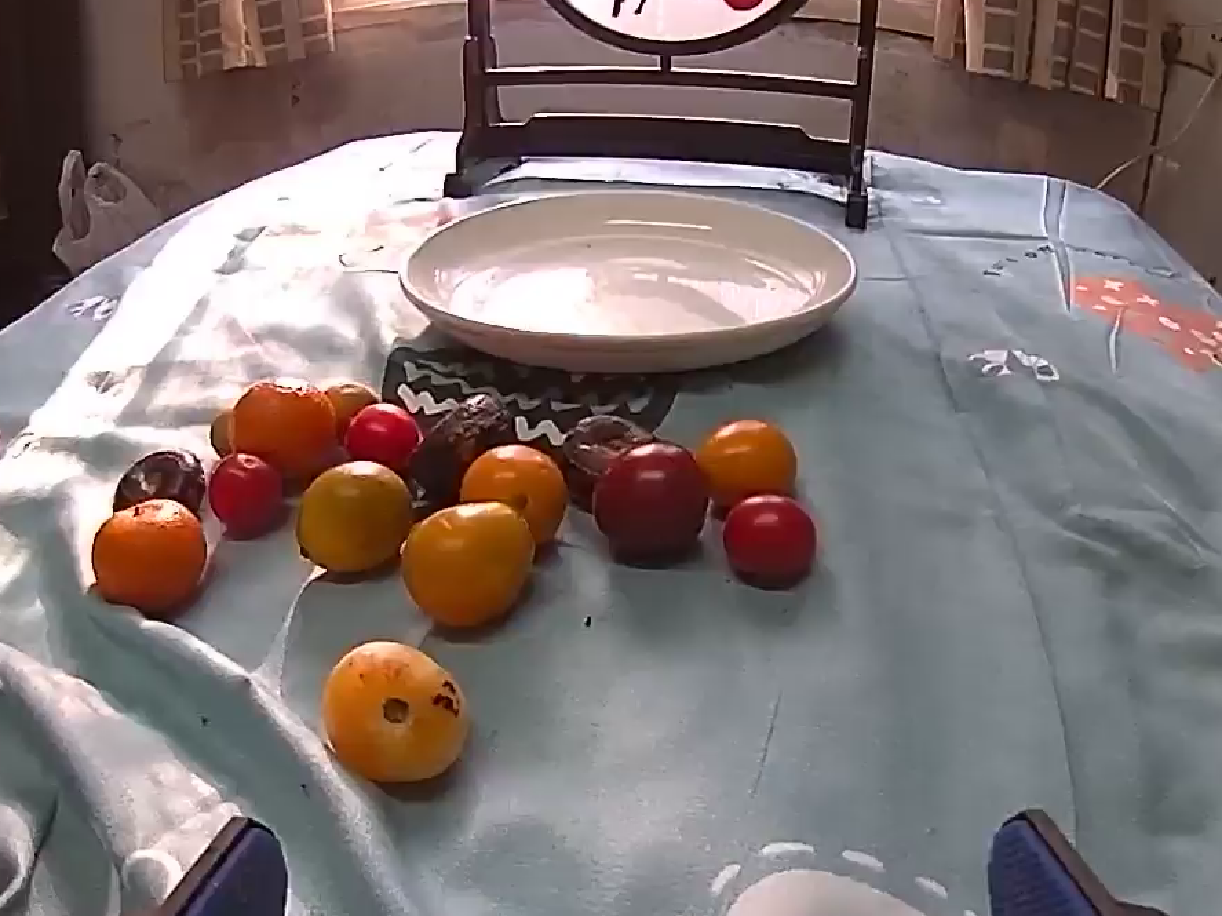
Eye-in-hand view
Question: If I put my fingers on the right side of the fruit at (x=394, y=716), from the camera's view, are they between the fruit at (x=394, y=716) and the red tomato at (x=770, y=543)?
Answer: yes

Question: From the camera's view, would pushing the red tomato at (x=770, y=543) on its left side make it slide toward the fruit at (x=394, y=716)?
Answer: no

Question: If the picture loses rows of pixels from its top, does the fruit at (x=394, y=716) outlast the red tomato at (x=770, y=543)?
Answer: yes

